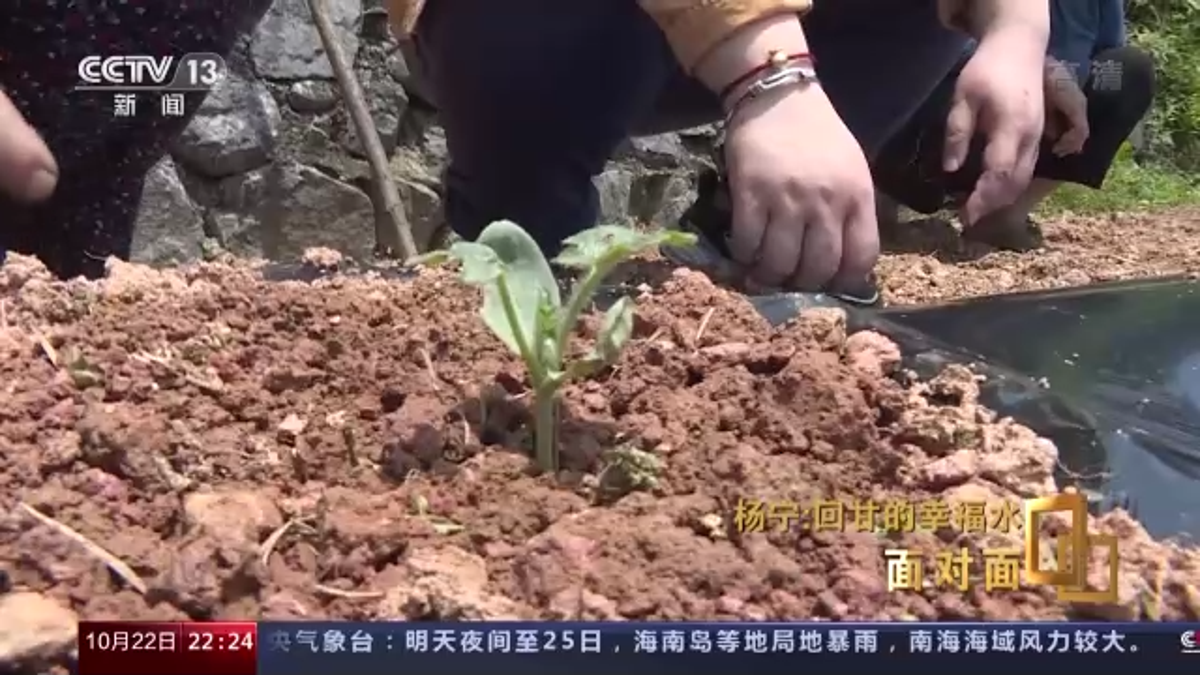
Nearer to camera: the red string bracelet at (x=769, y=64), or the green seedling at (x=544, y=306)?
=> green seedling
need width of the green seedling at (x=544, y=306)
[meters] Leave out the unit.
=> 0.109
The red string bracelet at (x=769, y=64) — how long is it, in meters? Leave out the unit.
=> 0.056
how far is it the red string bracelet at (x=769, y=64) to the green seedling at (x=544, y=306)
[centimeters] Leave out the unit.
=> 27.0
